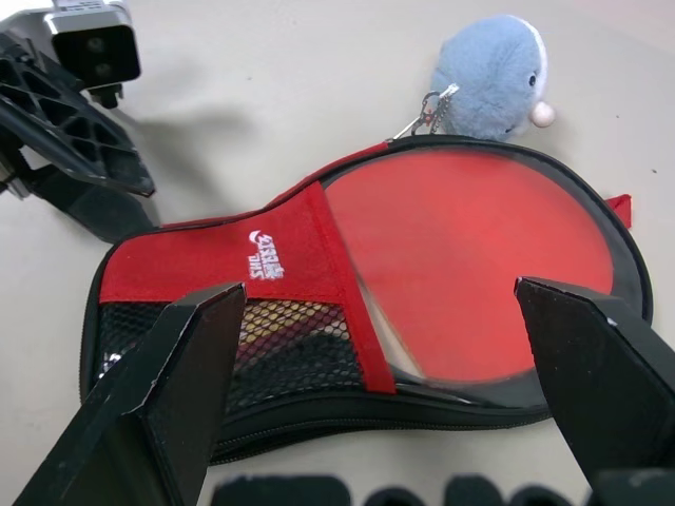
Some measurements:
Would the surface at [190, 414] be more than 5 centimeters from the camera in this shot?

yes

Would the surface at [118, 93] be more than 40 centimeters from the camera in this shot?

no

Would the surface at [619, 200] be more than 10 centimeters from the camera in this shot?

yes

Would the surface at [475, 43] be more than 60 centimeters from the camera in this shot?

no

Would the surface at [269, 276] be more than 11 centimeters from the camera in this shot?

yes

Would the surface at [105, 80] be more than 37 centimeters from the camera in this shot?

no

